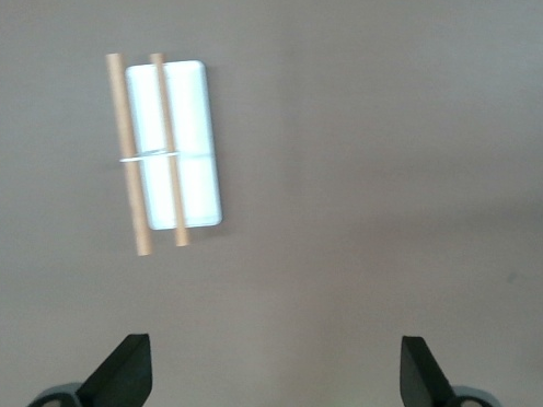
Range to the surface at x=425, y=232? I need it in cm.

Approximately 64 cm.

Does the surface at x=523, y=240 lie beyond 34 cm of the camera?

Yes.

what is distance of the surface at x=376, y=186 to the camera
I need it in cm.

Approximately 63 cm.

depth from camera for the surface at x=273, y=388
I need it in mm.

Approximately 704 mm.

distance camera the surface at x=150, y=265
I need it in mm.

Approximately 679 mm.

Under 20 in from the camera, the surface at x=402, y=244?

No.

